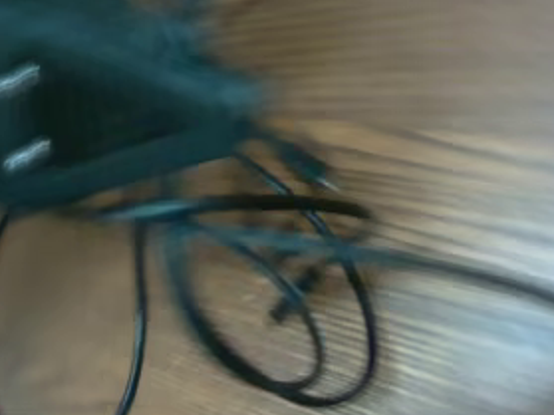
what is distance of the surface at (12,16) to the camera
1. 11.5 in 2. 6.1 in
2
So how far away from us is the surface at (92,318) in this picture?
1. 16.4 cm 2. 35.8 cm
2
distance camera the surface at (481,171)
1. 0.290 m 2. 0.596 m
1
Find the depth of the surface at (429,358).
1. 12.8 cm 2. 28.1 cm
2
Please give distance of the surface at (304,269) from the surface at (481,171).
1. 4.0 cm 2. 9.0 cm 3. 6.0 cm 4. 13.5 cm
2
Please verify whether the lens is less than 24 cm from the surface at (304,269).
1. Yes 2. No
2
